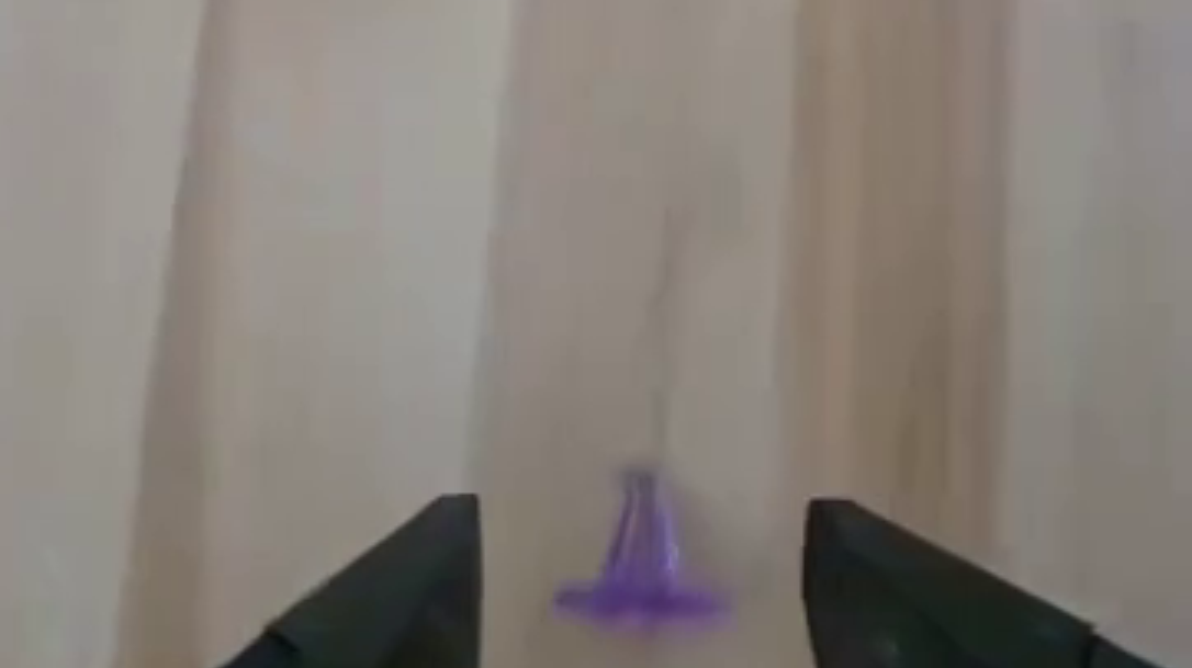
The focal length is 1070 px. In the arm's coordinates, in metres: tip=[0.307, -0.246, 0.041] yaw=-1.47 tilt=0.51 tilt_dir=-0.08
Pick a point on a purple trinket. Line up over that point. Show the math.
Purple trinket: pixel (637, 567)
Going straight down, the gripper lands at: (590, 538)
Error right in the image ≈ 0.007 m
Error up in the image ≈ -0.005 m
Image right, in the arm's axes = (cos(yaw), sin(yaw)) = (cos(-1.47), sin(-1.47)) = (0.101, -0.995)
Image up, in the arm's axes = (-sin(yaw), cos(yaw)) = (0.995, 0.101)
Move = error right · image right + error up · image up = 0.007 · (0.101, -0.995) + (-0.005) · (0.995, 0.101) = (-0.004, -0.007) m
Target = tip + move = (0.307, -0.246) + (-0.004, -0.007) = (0.303, -0.253) m
Length of the move = √((-0.004)² + (-0.007)²) = 0.008 m
Lined up before the move (within 0.02 m)? 0.008 < 0.02, so yes
